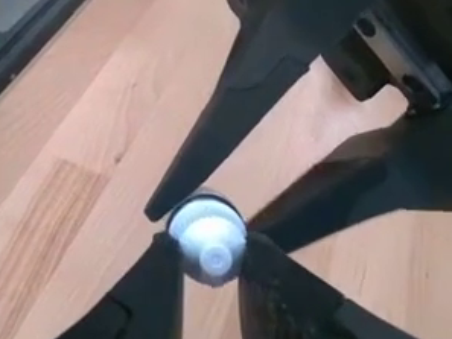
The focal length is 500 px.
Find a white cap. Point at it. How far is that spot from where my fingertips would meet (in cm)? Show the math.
Where the fingertips would meet: pixel (208, 271), depth ≈ 10.9 cm
White cap: pixel (209, 228), depth ≈ 10.6 cm
Ahead = object depth − fingertip depth = 10.6 − 10.9 = -0.3 cm
Right of the fingertips ≈ 0.0 cm
Down from the fingertips ≈ -1.0 cm
Straight-line distance = √(ahead² + right² + down²) = √((-0.3)² + 0.0² + (-1.0)²) = 1.0 cm
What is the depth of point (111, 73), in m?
0.354
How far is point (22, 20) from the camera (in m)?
0.369
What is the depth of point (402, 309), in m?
0.279
